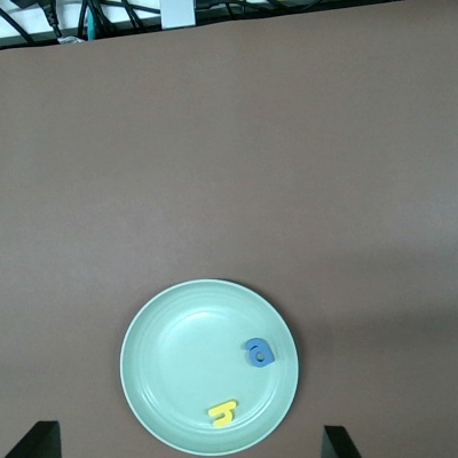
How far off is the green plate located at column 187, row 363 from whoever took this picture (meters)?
0.518 meters
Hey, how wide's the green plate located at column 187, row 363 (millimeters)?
200 millimeters
